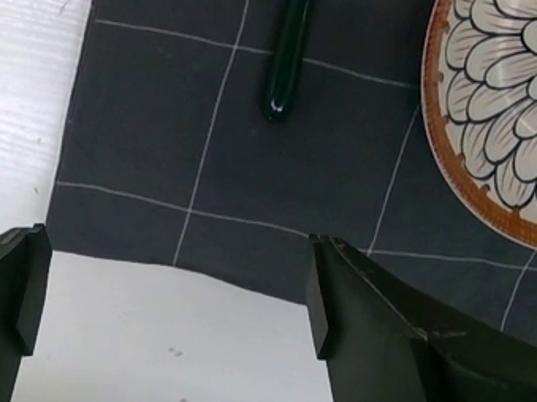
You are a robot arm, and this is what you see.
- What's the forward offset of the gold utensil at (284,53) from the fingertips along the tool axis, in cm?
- ~14.9 centimeters.
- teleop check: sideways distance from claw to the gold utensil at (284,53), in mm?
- Right by 45 millimeters.
